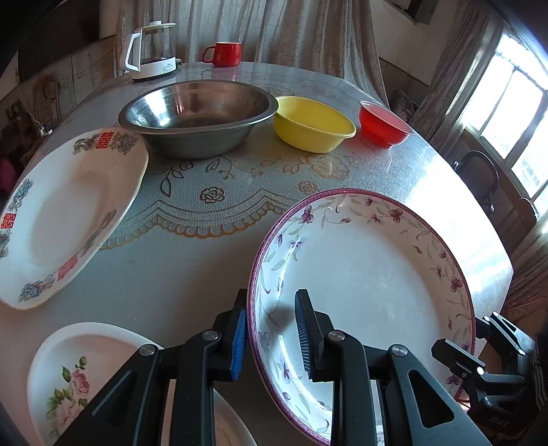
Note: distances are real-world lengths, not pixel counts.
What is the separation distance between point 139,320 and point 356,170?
10.49 inches

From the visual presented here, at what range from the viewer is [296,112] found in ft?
0.821

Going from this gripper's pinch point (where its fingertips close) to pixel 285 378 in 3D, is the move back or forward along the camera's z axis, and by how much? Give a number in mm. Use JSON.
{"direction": "back", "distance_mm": 37}

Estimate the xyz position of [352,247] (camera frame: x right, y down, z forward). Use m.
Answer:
(0.063, 0.006, 0.157)

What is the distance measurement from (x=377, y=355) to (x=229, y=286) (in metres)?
0.095

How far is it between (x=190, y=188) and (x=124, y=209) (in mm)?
74

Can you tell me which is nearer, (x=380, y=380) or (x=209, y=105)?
(x=380, y=380)

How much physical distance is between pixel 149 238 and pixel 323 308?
13.1 cm

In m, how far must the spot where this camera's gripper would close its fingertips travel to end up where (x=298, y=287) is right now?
0.018

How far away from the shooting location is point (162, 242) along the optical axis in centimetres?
13.6

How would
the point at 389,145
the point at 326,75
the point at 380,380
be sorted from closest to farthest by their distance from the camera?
the point at 380,380 → the point at 389,145 → the point at 326,75

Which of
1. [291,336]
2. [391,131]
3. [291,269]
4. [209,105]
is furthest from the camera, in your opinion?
[391,131]

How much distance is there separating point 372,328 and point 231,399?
103mm

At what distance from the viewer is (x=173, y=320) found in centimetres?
11.0

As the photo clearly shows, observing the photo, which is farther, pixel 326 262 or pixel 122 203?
pixel 326 262

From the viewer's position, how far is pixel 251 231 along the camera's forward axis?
0.156m

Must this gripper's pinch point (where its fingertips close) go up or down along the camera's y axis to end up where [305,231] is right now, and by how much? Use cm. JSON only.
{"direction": "up", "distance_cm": 4.0}

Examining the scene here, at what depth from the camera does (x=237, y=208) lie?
166 millimetres

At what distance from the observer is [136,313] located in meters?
0.106

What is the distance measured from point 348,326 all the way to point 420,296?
3.30 inches

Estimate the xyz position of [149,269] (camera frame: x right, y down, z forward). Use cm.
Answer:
(-8.3, 2.0, 12.4)

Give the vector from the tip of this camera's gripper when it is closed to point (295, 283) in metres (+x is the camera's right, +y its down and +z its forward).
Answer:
(0.015, -0.007, 0.001)

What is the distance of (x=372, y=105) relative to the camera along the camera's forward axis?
307 millimetres

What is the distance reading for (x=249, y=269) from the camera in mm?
139

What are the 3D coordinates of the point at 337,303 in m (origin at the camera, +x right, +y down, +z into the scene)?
(0.044, 0.042, 0.132)

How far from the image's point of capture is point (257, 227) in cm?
15.9

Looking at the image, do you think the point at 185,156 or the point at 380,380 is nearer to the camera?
the point at 380,380
